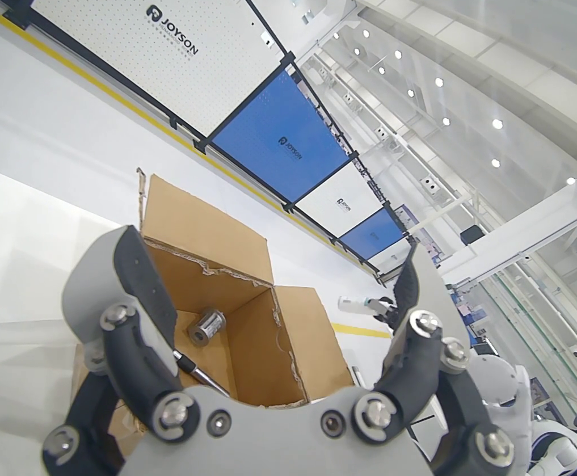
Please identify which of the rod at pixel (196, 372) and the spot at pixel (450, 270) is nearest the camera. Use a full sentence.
Checking the rod at pixel (196, 372) against the spot at pixel (450, 270), the one with less depth is the rod at pixel (196, 372).

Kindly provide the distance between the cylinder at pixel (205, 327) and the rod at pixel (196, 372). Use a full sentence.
The real-world distance between the cylinder at pixel (205, 327) and the rod at pixel (196, 372) is approximately 0.08 m.

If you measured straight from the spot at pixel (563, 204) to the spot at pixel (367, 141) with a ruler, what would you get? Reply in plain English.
Straight-line distance, the spot at pixel (563, 204) to the spot at pixel (367, 141): 4.98 m.

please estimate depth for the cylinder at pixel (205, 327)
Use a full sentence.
The estimated depth of the cylinder at pixel (205, 327) from the camera is 0.51 m.

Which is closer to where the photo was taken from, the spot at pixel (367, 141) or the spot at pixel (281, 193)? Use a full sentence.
In the depth comparison of the spot at pixel (367, 141) and the spot at pixel (281, 193), the closer one is the spot at pixel (281, 193).

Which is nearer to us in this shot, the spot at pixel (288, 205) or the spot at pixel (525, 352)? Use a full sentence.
From the camera's viewpoint, the closer of the spot at pixel (288, 205) and the spot at pixel (525, 352) is the spot at pixel (288, 205).

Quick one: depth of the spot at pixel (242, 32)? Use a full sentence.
Measured from the camera, the spot at pixel (242, 32) is 1.90 m away.

